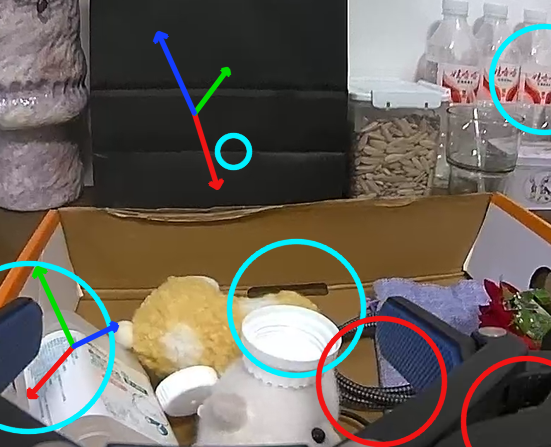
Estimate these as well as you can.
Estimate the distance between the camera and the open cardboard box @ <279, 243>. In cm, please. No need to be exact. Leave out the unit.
38
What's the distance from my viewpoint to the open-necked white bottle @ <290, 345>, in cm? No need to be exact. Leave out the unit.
21
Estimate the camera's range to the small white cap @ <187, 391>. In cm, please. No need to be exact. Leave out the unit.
22
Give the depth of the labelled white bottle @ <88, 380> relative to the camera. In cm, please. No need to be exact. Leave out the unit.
19
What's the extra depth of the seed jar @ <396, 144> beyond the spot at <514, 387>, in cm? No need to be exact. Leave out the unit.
46
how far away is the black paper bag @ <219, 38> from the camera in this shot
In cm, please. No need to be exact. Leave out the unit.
48
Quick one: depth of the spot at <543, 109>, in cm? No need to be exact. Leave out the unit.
61
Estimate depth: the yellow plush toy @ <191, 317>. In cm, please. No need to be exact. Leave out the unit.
26
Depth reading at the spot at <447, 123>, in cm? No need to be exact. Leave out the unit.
55
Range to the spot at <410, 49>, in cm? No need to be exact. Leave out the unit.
62
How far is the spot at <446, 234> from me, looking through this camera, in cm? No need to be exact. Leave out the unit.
40
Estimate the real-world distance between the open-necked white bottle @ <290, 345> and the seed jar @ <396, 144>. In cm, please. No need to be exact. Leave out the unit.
38
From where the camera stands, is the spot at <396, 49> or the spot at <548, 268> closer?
spot at <548, 268>
